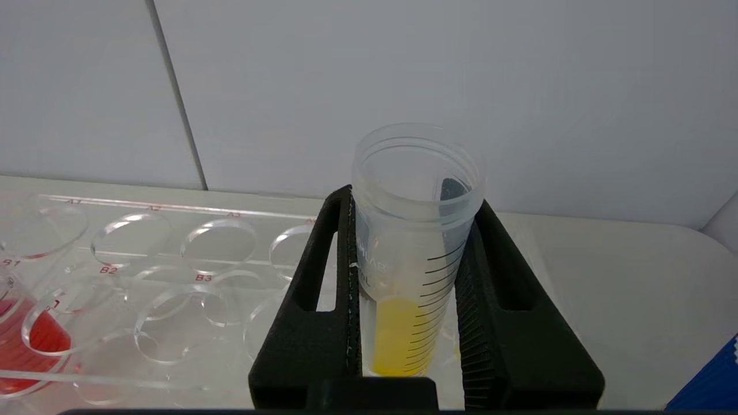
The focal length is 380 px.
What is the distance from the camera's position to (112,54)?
9.05 inches

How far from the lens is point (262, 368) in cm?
7.5

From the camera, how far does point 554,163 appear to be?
0.271 meters

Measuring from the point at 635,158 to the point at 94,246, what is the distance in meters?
0.376

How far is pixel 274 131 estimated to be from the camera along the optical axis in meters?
0.262

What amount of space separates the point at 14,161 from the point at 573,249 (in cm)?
42.8

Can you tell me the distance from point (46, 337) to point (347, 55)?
0.200 meters

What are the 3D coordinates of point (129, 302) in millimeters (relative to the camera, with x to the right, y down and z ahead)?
(-136, 50, 209)

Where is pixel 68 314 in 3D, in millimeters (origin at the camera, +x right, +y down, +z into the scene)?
(-165, 56, 203)

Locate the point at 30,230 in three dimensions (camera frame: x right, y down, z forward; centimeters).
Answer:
(-23.3, 1.2, 25.4)

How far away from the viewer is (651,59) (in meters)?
0.222

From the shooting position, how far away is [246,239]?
0.253 metres

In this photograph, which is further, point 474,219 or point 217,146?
point 217,146

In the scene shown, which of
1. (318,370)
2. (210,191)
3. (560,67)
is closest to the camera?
(318,370)

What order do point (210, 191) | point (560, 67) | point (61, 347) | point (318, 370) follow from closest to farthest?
1. point (318, 370)
2. point (61, 347)
3. point (560, 67)
4. point (210, 191)

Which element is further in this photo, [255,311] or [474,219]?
[255,311]

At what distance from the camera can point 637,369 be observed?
0.204 meters

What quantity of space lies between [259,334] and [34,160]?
0.243m

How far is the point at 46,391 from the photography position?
0.550 feet

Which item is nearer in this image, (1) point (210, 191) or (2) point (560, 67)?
(2) point (560, 67)

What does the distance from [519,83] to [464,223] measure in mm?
165

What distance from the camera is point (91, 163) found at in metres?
0.285

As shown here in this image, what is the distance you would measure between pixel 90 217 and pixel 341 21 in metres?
0.223
